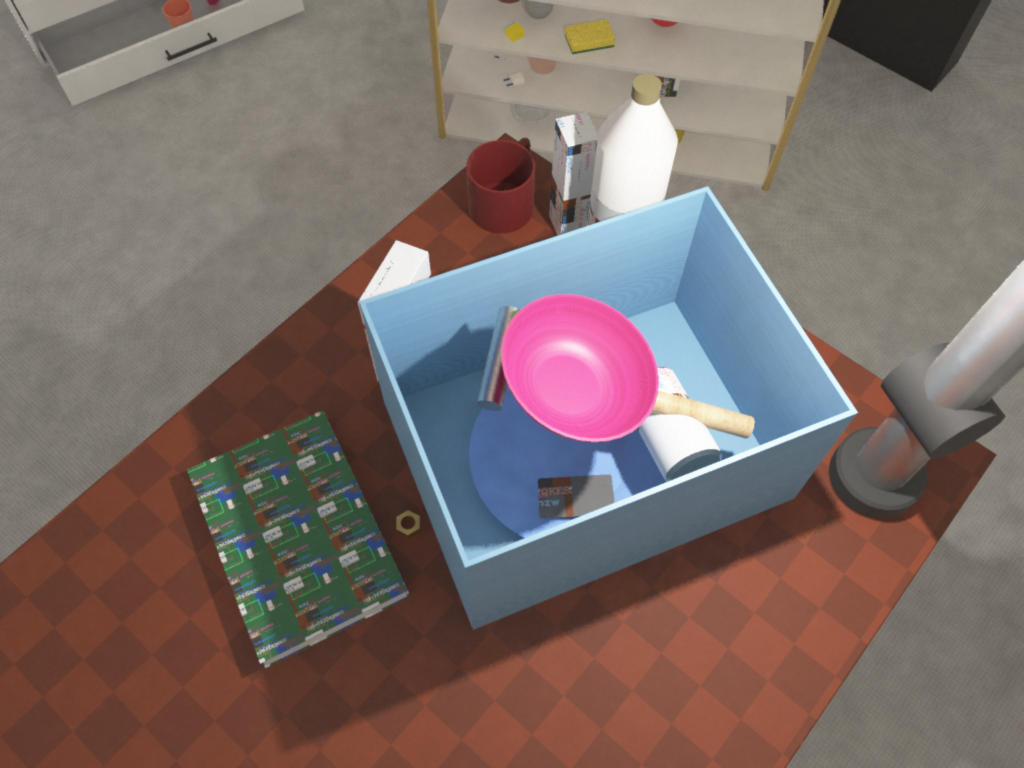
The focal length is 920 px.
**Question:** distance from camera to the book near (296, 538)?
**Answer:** 1.021 metres

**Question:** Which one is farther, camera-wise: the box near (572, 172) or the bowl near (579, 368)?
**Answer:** the box

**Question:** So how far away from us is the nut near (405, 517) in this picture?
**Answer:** 1.049 metres

